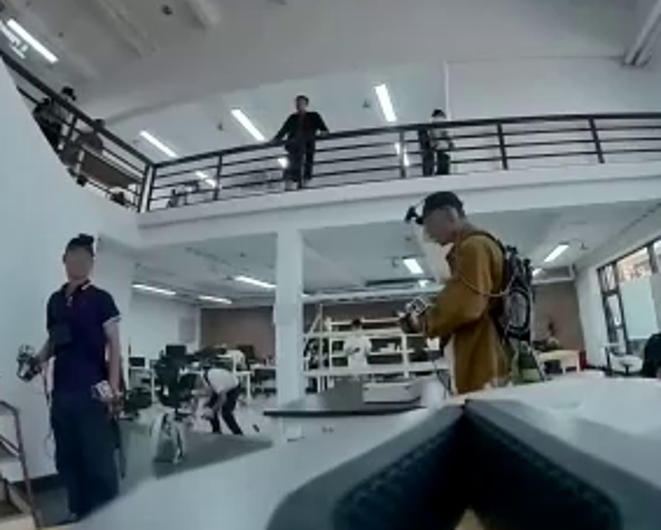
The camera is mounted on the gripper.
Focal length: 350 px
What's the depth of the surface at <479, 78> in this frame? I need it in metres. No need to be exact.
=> 4.0 meters.
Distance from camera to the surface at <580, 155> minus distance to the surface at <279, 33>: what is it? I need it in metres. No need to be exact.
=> -1.0 meters.
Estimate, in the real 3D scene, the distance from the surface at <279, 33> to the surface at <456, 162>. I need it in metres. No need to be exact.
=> 3.0 meters.
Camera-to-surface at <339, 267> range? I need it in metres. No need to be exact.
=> 5.0 meters.
